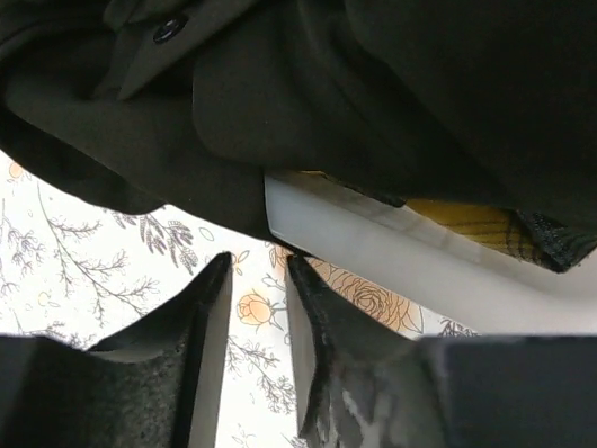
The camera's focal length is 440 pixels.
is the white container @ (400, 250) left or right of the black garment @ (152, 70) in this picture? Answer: right
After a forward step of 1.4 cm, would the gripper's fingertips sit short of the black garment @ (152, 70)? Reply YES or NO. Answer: YES
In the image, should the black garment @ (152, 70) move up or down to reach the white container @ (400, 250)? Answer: down
